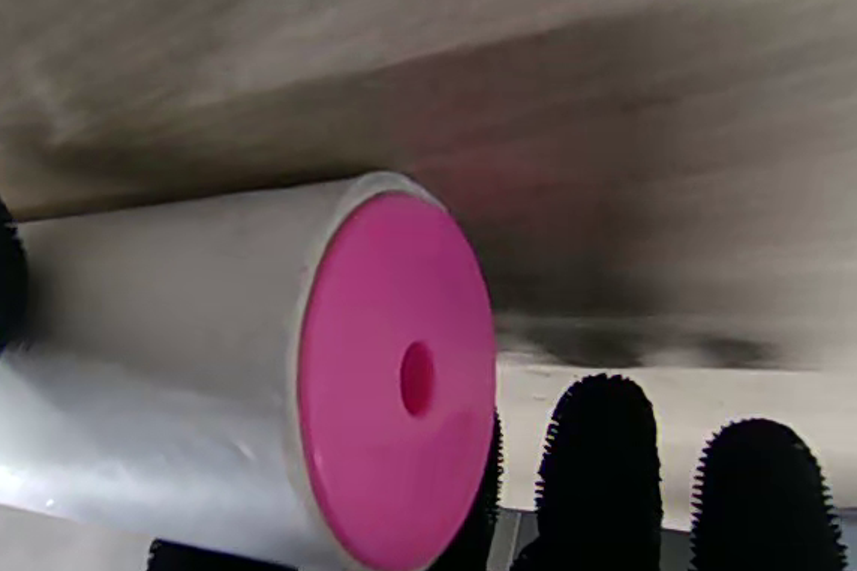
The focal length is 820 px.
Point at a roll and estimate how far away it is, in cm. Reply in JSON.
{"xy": [238, 403], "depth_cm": 7.6}
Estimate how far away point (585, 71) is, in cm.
7.0
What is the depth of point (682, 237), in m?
0.098
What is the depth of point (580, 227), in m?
0.101
